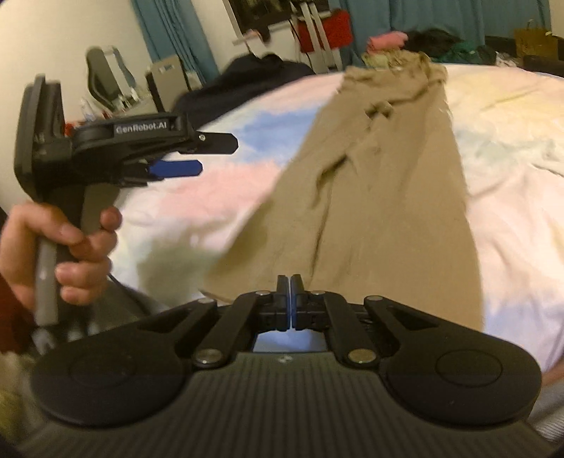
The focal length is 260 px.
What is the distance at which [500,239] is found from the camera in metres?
0.20

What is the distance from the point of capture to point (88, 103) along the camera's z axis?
109.9cm

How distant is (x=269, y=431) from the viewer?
3.7cm

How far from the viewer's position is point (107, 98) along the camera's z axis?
1379 mm

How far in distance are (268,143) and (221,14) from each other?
1814mm

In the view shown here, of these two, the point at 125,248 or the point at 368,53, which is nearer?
the point at 125,248

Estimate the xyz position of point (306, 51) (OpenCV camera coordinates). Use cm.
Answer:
(9.7, -87.0, 113.8)

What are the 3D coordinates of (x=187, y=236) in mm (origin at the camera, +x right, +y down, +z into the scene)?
(-138, 21, 345)

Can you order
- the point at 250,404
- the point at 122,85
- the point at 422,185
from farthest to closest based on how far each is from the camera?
1. the point at 122,85
2. the point at 422,185
3. the point at 250,404

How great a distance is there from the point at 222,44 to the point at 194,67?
0.30m

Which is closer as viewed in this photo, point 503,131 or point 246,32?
point 503,131

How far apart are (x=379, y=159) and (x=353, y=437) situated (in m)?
0.32

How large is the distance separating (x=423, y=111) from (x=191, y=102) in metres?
0.61

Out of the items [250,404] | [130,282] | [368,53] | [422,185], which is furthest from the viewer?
[368,53]

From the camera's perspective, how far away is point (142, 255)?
34.2cm

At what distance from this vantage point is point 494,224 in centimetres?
21.1

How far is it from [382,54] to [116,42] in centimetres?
196.4

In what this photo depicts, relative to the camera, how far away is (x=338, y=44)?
1.13m

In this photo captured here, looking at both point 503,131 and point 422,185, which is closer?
point 422,185

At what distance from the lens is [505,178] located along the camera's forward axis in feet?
0.79

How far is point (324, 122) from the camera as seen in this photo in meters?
0.45

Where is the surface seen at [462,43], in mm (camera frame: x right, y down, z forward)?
(907, -924, 889)

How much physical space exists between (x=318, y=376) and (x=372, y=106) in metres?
0.47
